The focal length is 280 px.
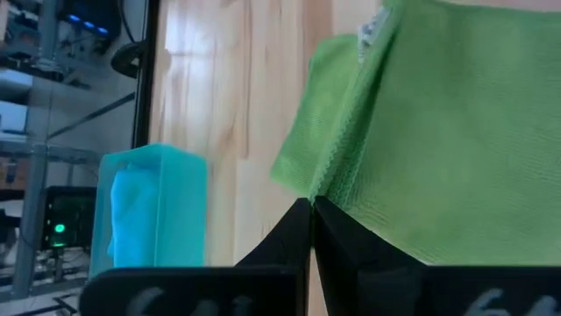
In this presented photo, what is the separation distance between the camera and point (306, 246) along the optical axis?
0.068 m

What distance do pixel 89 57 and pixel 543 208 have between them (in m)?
3.417

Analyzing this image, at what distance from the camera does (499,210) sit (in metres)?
0.178

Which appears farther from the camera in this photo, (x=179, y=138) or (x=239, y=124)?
(x=179, y=138)

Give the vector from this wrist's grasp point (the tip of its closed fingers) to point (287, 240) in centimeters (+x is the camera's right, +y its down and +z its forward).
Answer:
(-0.9, 0.0, -4.0)

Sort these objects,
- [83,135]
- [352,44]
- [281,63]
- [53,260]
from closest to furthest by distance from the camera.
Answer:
[352,44]
[281,63]
[53,260]
[83,135]

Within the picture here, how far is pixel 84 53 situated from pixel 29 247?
1.786 metres

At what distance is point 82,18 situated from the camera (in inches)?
98.15

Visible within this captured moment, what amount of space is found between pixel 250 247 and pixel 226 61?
241 millimetres

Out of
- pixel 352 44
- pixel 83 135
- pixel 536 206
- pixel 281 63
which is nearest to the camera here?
pixel 536 206

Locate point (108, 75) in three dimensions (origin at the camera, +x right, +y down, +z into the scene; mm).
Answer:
(-1584, -771, 2549)

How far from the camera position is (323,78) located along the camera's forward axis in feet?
0.895

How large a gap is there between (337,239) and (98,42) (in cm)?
335.6

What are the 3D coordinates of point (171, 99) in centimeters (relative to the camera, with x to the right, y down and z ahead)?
(-18.2, -10.0, 46.1)

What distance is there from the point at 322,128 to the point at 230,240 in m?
0.173

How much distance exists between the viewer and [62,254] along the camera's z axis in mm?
2130

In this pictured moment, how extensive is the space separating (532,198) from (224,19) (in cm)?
38.9

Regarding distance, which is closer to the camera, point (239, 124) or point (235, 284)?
point (235, 284)

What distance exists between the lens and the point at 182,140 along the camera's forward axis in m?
0.427

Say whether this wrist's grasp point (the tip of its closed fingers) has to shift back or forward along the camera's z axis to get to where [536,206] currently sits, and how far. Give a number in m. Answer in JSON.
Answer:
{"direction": "forward", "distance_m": 0.058}

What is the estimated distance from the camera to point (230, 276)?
3.5 centimetres

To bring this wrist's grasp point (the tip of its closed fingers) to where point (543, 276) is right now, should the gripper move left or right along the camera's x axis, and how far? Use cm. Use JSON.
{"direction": "right", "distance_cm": 2.2}

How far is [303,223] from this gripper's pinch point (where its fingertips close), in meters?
0.030

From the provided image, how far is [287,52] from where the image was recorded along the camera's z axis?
0.313 meters

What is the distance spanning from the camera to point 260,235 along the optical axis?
30.8 cm

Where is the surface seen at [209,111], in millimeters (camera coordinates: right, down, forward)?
(-101, -69, 392)

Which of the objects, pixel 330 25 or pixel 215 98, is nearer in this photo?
pixel 330 25
